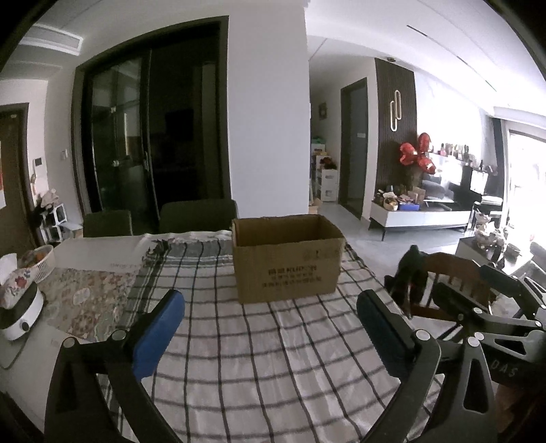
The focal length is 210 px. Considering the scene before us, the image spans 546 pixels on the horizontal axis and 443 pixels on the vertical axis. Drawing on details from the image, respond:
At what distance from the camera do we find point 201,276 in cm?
56.1

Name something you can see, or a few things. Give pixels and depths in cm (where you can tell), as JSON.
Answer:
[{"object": "checked tablecloth", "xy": [273, 341], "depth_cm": 36.4}, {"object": "white appliance", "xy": [20, 317]}, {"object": "open brown cardboard box", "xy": [288, 264], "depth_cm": 42.7}, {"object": "white basket", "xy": [43, 261]}, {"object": "floral pouch", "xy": [17, 283]}]

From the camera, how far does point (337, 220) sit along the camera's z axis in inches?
116.13

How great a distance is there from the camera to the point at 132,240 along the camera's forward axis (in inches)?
30.59

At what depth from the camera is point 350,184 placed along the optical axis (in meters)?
3.333

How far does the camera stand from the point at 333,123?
11.543 ft

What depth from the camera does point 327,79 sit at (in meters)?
3.024

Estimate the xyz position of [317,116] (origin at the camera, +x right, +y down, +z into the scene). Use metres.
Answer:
(1.060, -2.638, 4.176)

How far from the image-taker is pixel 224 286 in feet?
1.715

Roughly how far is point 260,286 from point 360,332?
0.238 m

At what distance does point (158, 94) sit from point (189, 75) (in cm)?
30.9

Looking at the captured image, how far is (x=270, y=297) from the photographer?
46.3 centimetres

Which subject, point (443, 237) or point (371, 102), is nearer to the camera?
point (371, 102)

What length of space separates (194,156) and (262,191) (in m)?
0.658

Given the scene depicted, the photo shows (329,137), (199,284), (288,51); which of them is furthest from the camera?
(329,137)

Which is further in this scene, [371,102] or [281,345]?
[371,102]

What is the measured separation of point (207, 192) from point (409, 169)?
249.9cm

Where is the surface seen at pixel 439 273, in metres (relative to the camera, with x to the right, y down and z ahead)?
(0.525, 0.129, 0.489)
